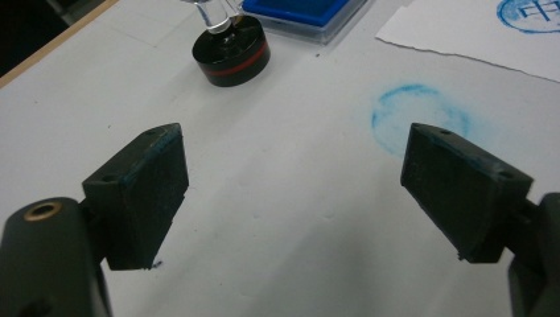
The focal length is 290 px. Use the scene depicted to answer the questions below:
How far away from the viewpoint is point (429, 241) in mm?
117

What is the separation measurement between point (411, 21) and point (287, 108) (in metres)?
0.103

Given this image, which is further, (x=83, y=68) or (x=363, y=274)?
(x=83, y=68)

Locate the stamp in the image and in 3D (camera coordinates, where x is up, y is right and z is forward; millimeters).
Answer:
(231, 49), at (72, -32, 189)

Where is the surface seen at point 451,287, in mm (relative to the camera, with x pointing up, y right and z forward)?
(-48, 64, 106)

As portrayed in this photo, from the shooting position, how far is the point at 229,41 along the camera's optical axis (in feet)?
0.630

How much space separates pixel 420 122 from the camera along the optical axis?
0.147 metres

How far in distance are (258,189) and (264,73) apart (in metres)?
0.092

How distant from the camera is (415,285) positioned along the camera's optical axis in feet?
0.359

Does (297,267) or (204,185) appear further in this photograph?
(204,185)

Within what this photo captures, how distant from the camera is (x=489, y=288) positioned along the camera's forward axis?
0.338 ft

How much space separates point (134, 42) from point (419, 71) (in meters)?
0.265

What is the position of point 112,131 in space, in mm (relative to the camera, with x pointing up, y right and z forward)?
(21, -126, 215)

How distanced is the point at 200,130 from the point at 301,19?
0.104 metres

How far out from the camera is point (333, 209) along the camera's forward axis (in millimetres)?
135

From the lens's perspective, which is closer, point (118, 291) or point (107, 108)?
point (118, 291)

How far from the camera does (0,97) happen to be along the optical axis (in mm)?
302

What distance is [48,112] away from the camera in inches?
10.15

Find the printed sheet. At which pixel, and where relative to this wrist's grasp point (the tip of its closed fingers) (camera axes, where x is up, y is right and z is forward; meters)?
(477, 32), offset (0.070, 0.112, 0.061)
